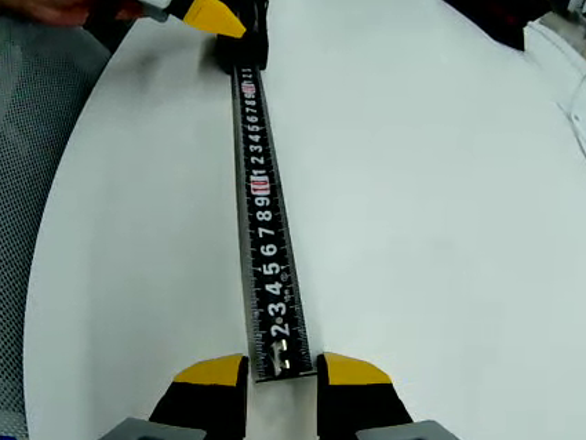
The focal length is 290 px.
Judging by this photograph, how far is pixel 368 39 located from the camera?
0.271 metres

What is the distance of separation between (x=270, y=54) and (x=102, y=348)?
274 mm

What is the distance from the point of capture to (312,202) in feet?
0.548

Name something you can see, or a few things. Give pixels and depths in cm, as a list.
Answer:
- case (241,46): 20.9 cm
- blade (268,231): 14.3 cm

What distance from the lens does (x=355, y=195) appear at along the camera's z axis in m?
0.170

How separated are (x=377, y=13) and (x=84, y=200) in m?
0.410

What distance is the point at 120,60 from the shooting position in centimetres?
26.3

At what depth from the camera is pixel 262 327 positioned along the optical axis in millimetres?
115

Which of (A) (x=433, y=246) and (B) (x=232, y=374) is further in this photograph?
(A) (x=433, y=246)

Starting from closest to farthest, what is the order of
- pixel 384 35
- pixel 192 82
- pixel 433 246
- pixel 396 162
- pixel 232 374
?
pixel 232 374
pixel 433 246
pixel 396 162
pixel 192 82
pixel 384 35

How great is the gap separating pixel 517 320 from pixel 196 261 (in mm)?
193

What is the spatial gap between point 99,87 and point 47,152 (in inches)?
3.50

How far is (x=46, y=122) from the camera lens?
20.2cm

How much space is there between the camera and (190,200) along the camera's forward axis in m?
0.167

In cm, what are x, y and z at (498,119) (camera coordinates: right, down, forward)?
(19.6, -9.3, 21.5)

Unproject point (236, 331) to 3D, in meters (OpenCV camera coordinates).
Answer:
(-0.027, 0.054, 0.132)

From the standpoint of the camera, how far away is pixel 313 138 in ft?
0.629

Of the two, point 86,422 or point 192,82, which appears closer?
point 86,422
